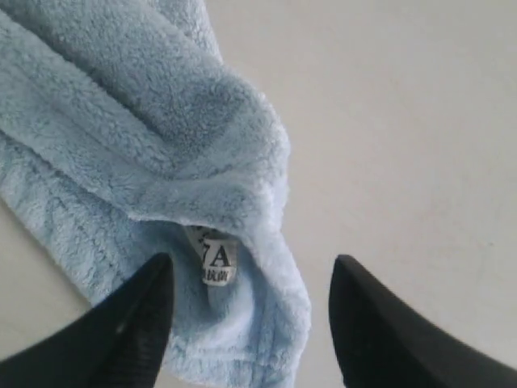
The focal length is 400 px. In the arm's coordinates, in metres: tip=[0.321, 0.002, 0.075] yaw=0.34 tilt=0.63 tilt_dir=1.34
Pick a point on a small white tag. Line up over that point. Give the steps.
Small white tag: at (216, 262)
Where the gripper would land: (204, 271)
Offset right in the image ≈ 0.005 m
Offset up in the image ≈ 0.005 m
Image right, in the arm's axes = (cos(yaw), sin(yaw)) = (cos(0.34), sin(0.34)) = (0.943, 0.333)
Image up, in the arm's axes = (-sin(yaw), cos(yaw)) = (-0.333, 0.943)
Move = offset right × image right + offset up × image up = 0.005 × (0.943, 0.333) + 0.005 × (-0.333, 0.943) = (0.003, 0.006) m
New position = tip + move = (0.321, 0.002) + (0.003, 0.006) = (0.324, 0.008) m
Distance to move = √(0.003² + 0.006²) = 0.007 m
Lined up to begin with (within 0.02 m)? 0.007 < 0.02, so yes
